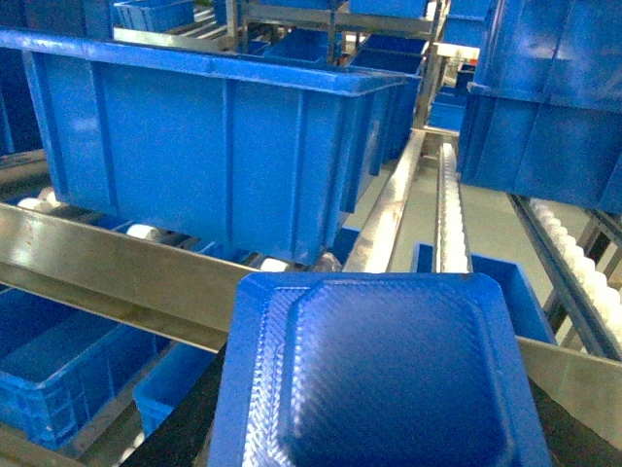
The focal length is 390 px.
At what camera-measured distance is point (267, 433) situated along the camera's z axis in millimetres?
60

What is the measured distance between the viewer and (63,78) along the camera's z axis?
0.375m

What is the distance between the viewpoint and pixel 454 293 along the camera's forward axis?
7.1cm

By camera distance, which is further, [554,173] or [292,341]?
[554,173]

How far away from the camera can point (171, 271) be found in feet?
1.163

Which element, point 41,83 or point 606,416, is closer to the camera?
point 606,416

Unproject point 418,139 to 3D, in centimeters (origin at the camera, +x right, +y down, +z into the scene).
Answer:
(24.5, -25.7, 97.2)

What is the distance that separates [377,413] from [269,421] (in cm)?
1.7

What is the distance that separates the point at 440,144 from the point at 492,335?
930mm

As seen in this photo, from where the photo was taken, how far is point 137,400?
0.657 m

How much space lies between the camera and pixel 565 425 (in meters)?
0.069

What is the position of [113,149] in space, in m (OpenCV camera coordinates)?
(-0.207, -0.094, 0.392)

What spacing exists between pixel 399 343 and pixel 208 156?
331 mm

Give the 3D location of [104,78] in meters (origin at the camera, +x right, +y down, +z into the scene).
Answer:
(-0.199, -0.153, 0.362)

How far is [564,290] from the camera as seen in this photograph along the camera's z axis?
447 mm

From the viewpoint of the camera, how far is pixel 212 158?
1.181 feet

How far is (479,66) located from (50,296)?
69.9cm

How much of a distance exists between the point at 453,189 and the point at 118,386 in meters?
0.785

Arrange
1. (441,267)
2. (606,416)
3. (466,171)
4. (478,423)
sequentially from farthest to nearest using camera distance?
(466,171), (441,267), (606,416), (478,423)

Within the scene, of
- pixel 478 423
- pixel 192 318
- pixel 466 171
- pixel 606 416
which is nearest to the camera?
pixel 478 423

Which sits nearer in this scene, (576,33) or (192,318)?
(192,318)

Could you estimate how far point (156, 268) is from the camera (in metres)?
0.357

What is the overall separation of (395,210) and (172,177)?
0.889ft
